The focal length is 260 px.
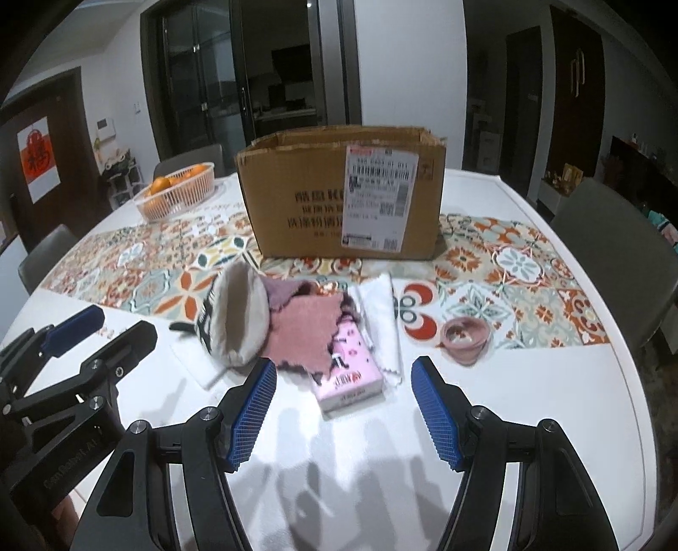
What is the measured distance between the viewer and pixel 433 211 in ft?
0.889

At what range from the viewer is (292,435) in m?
0.177

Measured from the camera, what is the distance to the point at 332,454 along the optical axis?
0.542ft

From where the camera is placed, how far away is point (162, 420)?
17.9 cm

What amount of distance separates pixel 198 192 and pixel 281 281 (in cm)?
47.7

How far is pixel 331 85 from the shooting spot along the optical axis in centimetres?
120.8

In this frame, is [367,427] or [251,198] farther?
[251,198]

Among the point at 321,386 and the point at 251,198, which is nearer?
the point at 321,386

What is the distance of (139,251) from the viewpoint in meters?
0.422

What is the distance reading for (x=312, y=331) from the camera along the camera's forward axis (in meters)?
0.211

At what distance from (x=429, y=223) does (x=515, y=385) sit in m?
0.197

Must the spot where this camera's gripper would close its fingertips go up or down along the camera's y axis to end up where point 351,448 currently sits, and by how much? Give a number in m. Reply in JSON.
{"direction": "down", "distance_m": 0.078}

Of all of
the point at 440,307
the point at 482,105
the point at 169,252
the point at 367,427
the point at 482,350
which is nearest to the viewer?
the point at 367,427

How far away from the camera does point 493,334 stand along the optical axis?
0.230 meters

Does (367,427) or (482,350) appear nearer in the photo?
(367,427)

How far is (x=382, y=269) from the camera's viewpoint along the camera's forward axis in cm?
31.6

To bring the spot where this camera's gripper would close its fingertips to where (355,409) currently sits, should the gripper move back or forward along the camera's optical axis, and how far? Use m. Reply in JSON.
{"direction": "forward", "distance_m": 0.062}

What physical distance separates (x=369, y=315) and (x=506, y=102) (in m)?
3.692

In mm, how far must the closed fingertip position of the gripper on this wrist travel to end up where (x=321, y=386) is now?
63

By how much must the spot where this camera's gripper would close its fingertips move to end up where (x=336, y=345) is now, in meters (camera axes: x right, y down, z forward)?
(-0.006, 0.005, 0.075)

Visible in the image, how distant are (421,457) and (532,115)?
10.245ft

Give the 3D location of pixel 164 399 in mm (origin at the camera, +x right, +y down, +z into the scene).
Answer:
(-173, 105, 195)

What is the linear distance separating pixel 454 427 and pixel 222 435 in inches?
2.89

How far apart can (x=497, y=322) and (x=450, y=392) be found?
0.198 meters

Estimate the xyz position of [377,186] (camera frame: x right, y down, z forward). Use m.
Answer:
(0.037, -0.111, 0.259)

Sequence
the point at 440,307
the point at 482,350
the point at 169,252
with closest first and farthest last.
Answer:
the point at 482,350
the point at 440,307
the point at 169,252

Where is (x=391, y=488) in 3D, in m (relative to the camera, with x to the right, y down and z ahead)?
(0.034, 0.137, 0.142)
